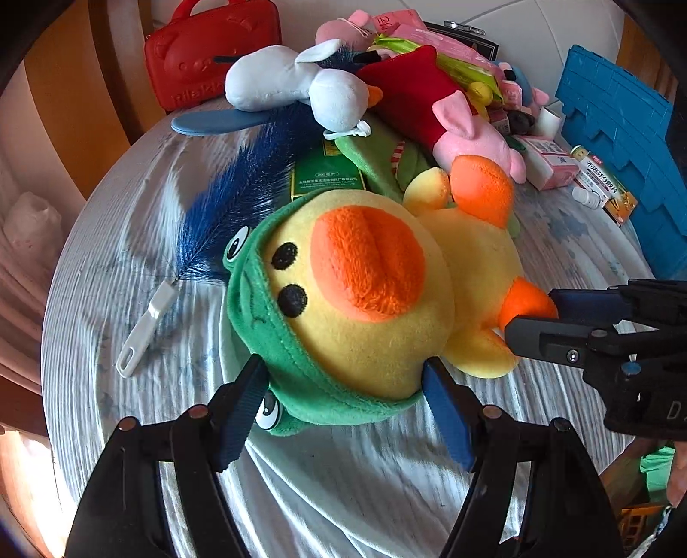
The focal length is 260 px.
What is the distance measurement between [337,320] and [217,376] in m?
0.11

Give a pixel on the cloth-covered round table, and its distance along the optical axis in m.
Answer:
(344,494), 0.121 m

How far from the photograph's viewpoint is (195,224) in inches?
7.10

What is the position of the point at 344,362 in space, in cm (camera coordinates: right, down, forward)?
(0.0, 2.7, 9.5)

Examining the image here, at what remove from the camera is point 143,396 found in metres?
0.14

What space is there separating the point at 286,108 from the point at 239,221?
0.11 metres

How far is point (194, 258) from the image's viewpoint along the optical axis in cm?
17.8

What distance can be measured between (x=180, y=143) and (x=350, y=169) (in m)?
0.34

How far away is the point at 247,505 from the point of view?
4.47 inches

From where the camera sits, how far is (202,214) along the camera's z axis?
7.09 inches

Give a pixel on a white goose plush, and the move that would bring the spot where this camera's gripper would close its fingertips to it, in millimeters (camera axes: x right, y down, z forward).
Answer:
(301,86), offset (-32, -194, 30)

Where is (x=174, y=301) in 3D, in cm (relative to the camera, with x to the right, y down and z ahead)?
(-13.2, 0.9, 17.8)

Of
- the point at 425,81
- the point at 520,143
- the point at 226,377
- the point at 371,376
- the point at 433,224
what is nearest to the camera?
the point at 371,376

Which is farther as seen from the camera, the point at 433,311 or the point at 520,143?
the point at 520,143

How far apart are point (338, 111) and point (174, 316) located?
0.20 m

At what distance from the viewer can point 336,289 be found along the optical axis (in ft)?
0.30

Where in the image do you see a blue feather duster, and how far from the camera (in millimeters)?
[241, 193], 182 millimeters

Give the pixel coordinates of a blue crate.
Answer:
(618, 129)

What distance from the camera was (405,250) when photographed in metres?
0.10

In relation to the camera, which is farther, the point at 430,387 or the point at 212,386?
the point at 212,386

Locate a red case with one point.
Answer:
(206, 56)

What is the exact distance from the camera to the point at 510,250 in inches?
4.92

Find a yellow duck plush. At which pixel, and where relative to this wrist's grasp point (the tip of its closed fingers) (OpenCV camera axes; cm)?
(365, 301), offset (0.8, -3.1, -4.1)
